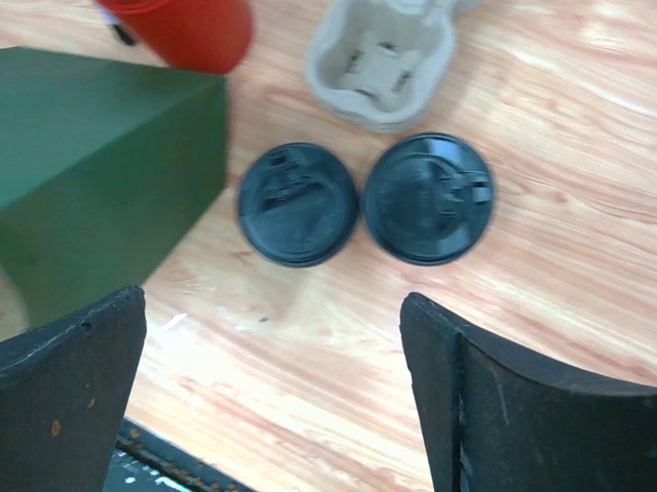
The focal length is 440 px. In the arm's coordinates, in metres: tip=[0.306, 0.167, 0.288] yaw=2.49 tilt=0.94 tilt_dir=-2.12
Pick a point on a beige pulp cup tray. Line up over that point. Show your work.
Beige pulp cup tray: pixel (382, 46)
Where the gripper would land: (328, 277)
Error right in the picture: about 0.053 m
Error up in the picture: about 0.200 m
Picture right, in the arm's axes = (cos(yaw), sin(yaw)) = (cos(2.49), sin(2.49)) = (-0.795, 0.606)
Picture up, in the arm's axes = (-sin(yaw), cos(yaw)) = (-0.606, -0.795)
Move = error right * picture right + error up * picture up = 0.053 * (-0.795, 0.606) + 0.200 * (-0.606, -0.795) = (-0.163, -0.127) m
Goal = tip + move = (0.306, 0.167) + (-0.163, -0.127) = (0.143, 0.040) m
Distance to move = sqrt((-0.163)^2 + (-0.127)^2) = 0.207 m
Already lined up (within 0.02 m)? 0.207 >= 0.02, so no
